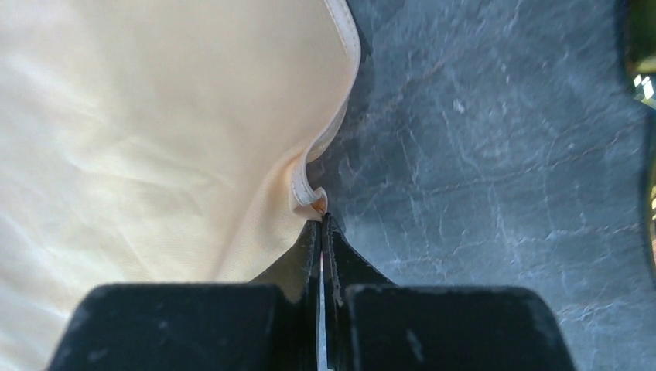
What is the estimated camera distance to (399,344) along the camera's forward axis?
0.03 meters

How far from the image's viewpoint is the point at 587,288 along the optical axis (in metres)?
0.15

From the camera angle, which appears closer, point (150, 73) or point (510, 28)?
point (510, 28)

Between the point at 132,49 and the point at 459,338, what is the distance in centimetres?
18.3

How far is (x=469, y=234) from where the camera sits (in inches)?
5.92

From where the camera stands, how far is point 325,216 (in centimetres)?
14.7

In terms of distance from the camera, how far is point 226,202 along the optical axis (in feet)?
0.58

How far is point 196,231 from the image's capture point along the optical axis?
0.19 m

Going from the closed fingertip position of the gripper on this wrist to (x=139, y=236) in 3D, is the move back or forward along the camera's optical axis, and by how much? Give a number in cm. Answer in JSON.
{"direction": "forward", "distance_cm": 5.0}

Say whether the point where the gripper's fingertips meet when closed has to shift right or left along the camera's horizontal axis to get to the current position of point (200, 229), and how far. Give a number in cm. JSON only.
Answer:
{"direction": "left", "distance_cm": 6.9}

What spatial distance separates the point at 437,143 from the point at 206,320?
0.13 metres

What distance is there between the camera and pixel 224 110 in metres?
0.16

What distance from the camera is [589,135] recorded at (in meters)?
0.13

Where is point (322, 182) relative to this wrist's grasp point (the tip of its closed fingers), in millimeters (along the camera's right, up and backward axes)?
(0, 19, -9)

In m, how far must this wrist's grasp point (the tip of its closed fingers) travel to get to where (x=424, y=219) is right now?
0.05

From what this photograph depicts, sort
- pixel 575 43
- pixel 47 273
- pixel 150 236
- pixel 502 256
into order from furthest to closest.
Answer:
1. pixel 47 273
2. pixel 150 236
3. pixel 502 256
4. pixel 575 43

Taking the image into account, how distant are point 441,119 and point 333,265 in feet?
0.26

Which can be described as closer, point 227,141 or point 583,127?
point 583,127

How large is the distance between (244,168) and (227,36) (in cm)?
6.0

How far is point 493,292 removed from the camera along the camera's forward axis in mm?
34

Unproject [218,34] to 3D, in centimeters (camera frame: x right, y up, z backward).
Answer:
(-4.7, 6.7, -14.6)

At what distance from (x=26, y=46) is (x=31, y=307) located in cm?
19.5

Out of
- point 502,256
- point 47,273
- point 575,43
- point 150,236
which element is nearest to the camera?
point 575,43

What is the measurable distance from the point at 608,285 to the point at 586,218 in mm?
34

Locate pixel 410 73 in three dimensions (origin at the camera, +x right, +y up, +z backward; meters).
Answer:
(0.034, 0.045, -0.133)

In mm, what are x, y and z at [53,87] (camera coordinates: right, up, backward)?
(-146, 53, -177)
